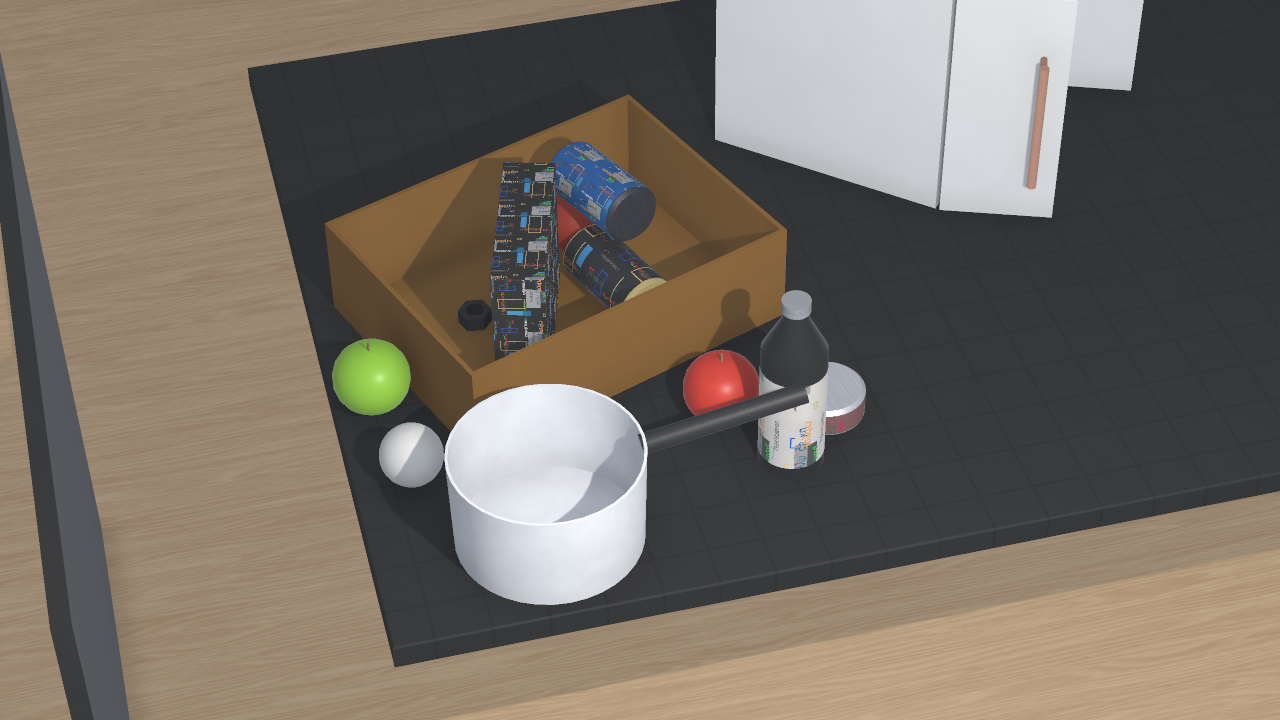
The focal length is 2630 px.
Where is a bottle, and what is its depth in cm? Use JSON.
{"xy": [787, 366], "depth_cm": 262.0}
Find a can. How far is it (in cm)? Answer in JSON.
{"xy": [603, 191], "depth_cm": 283.6}
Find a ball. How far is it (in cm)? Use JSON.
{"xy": [411, 454], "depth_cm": 267.3}
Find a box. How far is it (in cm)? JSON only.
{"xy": [525, 258], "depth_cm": 273.2}
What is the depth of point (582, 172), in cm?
286.4
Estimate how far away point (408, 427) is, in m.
2.689
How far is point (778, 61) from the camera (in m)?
3.025
